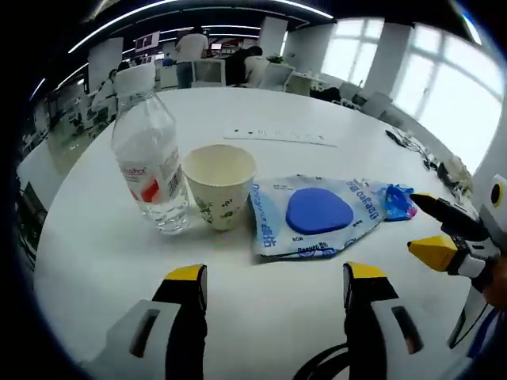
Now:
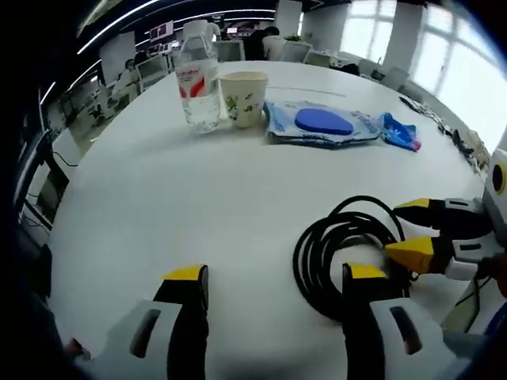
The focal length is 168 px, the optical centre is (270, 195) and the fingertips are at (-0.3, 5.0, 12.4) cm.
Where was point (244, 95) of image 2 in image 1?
[220, 202]
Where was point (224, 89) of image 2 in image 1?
[192, 187]
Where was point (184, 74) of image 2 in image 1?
[128, 172]
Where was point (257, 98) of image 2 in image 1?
[237, 202]
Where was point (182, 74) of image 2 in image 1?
[125, 171]
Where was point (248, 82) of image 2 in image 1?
[224, 188]
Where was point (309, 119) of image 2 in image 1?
[304, 215]
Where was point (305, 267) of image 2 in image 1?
out of view
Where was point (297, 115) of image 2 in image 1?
[289, 207]
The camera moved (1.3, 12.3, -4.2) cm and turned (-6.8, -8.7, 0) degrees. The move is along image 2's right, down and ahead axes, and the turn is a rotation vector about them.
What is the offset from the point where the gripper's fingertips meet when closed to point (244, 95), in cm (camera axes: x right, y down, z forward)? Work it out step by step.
Same point in image 1: (220, 202)
Lens distortion: too large to triangulate
Depth ≈ 19.5 cm
Right of the camera ≈ -3.5 cm
Down from the camera ≈ -13.5 cm
Offset = (right, down, depth) - fingertips = (-3.5, -13.5, 19.5) - (-0.3, 5.0, 12.4) = (-3.2, -18.5, 7.1) cm
Would closing now pinch that exact spot? no
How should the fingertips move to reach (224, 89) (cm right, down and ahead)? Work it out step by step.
Same point in image 1: (192, 187)
Lens distortion: too large to triangulate
Depth ≈ 19.4 cm
Right of the camera ≈ -6.4 cm
Down from the camera ≈ -14.8 cm
Offset = (right, down, depth) - fingertips = (-6.4, -14.8, 19.4) - (-0.3, 5.0, 12.4) = (-6.1, -19.8, 7.0) cm
Would closing now pinch that exact spot? no
